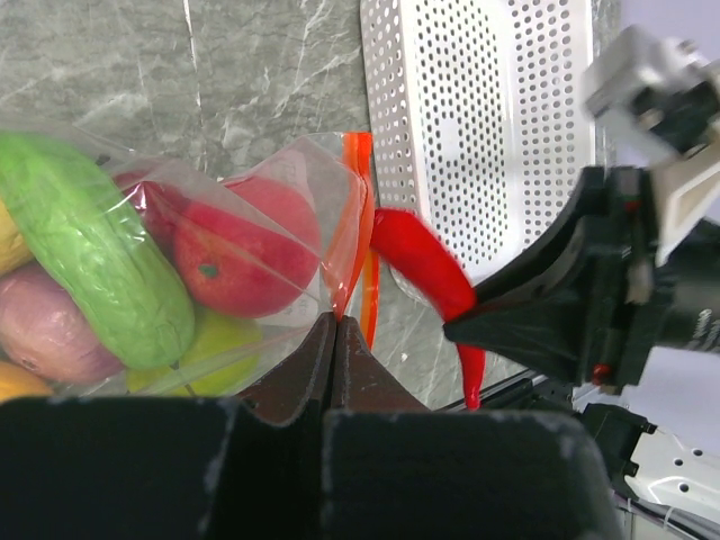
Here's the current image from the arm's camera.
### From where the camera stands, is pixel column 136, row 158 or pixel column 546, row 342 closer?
Going with pixel column 546, row 342.

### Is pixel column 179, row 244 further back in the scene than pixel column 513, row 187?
no

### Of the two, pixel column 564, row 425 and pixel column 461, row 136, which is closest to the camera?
It's pixel column 564, row 425.

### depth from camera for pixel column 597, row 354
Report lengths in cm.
Estimated at 21.0 cm.

